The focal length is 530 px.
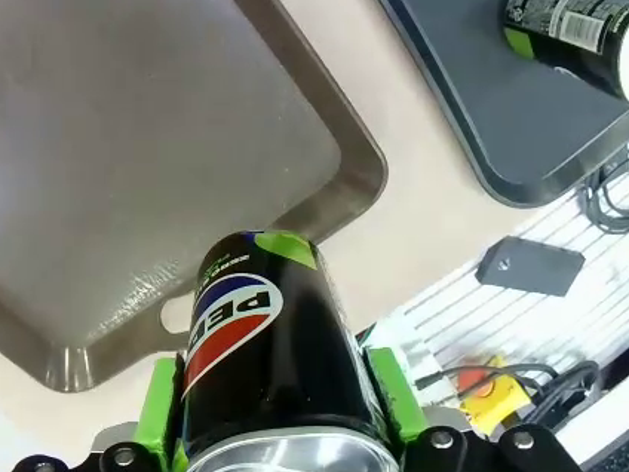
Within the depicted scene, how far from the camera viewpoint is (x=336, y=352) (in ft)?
0.402

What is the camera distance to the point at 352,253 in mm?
375

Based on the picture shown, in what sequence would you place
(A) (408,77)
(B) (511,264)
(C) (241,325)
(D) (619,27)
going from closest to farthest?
(C) (241,325) → (D) (619,27) → (A) (408,77) → (B) (511,264)

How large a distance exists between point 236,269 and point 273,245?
0.016 metres

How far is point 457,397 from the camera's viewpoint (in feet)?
2.208

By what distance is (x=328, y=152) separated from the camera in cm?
33.0

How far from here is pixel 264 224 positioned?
13.66 inches

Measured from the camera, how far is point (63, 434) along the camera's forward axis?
1.363ft

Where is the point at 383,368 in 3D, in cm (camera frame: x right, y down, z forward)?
(1.8, 3.3, 13.1)

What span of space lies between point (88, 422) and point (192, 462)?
377 mm

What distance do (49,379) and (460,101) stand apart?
0.350m

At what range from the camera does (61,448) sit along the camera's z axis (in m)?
0.426

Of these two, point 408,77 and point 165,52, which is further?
point 408,77

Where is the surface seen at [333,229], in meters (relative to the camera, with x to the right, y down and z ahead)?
(0.012, -0.004, 0.336)

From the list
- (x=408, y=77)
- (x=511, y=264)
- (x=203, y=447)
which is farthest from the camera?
(x=511, y=264)

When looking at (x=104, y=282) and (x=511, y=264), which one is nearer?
(x=104, y=282)

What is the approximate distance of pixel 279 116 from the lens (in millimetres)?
311

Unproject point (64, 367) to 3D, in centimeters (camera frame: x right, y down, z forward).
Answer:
(-18.6, 9.9, 36.3)

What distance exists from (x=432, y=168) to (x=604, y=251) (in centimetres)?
44.6

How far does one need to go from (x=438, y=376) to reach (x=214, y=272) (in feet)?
1.782

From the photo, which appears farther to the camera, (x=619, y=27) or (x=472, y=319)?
(x=472, y=319)

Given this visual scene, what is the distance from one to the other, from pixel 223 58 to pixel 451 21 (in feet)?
0.458

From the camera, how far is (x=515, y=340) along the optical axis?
69.9 cm
